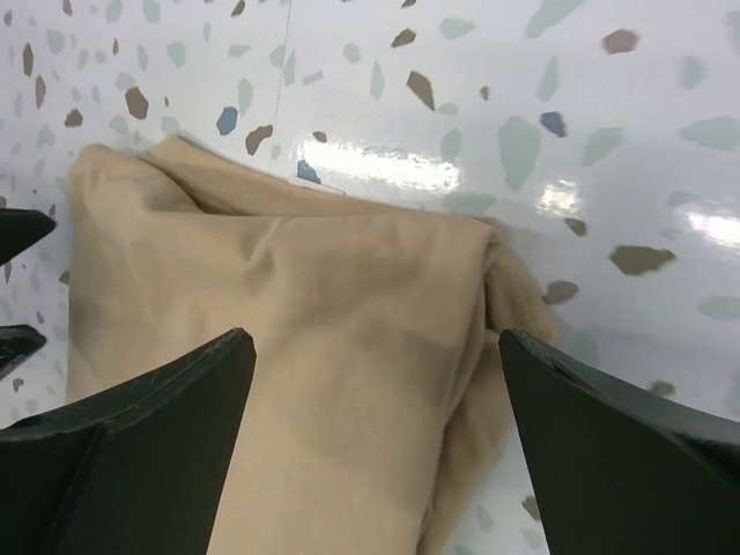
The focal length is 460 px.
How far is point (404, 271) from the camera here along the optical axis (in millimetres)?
167

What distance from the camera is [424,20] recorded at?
0.586 ft

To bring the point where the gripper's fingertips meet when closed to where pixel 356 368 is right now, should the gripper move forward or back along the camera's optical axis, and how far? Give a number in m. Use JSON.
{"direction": "forward", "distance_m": 0.029}

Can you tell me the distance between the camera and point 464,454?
0.184 m

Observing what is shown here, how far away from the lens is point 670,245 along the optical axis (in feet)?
0.502

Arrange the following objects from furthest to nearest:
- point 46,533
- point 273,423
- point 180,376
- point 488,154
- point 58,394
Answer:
point 58,394 → point 273,423 → point 488,154 → point 180,376 → point 46,533

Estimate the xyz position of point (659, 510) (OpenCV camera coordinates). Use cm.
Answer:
(4.1, 3.3, 6.6)

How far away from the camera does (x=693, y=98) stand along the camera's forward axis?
14.4cm

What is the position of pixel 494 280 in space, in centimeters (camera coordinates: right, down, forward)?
(4.2, -0.2, 16.6)

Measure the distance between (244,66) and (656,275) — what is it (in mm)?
203

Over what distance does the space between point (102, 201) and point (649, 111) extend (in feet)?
0.793

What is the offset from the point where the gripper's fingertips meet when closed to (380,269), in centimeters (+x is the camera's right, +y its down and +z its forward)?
(0.2, -2.3, 2.1)

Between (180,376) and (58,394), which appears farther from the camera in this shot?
(58,394)

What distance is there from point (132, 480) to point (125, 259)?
6.84 inches

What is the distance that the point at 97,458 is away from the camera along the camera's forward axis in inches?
2.70

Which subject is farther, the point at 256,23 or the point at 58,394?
the point at 58,394

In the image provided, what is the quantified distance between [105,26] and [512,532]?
13.48 inches

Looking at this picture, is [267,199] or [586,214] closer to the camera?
[586,214]

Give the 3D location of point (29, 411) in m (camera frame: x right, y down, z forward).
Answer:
(-0.283, 0.102, 0.363)

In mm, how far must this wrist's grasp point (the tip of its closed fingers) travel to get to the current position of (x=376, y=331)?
25

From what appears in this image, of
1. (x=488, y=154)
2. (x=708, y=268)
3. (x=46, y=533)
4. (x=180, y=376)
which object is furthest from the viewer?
(x=488, y=154)

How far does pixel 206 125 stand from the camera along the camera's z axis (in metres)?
0.237

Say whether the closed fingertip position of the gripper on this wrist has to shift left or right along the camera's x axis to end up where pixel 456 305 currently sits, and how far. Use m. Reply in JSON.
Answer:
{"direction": "right", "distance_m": 0.028}

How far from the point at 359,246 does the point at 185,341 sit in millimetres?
114

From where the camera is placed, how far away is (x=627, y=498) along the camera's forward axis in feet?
0.245

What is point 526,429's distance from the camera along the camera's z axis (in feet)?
0.412
